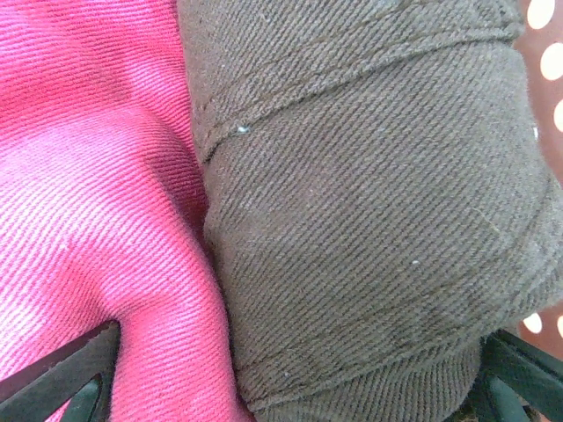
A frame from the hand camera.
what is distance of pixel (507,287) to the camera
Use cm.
6.8
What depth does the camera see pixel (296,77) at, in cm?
7.1
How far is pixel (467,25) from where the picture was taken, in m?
0.071
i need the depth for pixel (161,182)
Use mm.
96
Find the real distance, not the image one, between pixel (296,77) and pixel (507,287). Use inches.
2.3
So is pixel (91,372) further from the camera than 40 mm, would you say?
Yes.
